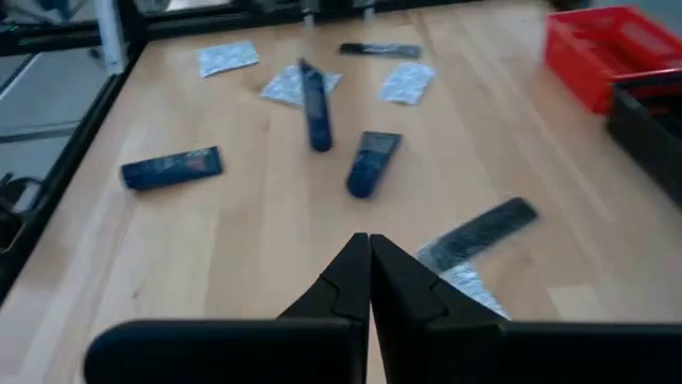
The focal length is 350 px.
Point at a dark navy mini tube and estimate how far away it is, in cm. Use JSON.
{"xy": [313, 81], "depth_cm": 34.0}
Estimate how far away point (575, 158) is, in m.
0.365
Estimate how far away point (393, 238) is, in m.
0.320
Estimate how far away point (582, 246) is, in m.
0.300
